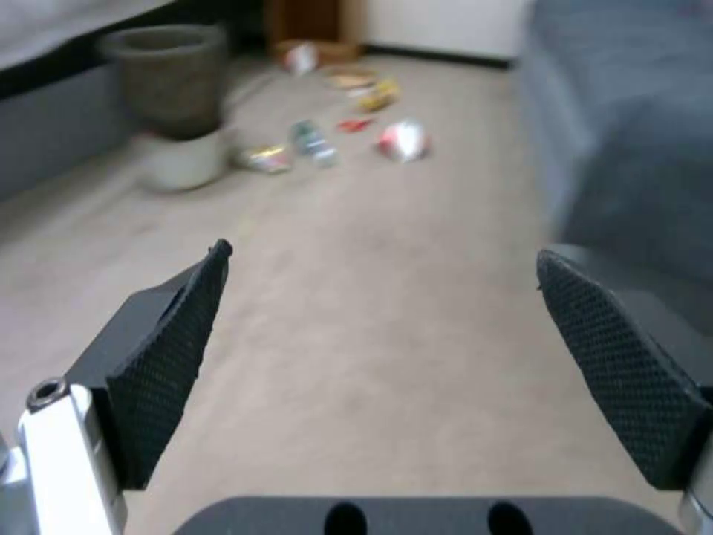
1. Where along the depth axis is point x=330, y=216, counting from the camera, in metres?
~0.868 m.
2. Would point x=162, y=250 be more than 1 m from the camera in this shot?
No.
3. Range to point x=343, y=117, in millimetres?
~1314 mm.
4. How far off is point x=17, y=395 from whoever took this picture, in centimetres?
~52.0 cm.
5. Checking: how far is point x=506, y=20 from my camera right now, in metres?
~1.732 m.
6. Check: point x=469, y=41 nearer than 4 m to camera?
Yes.
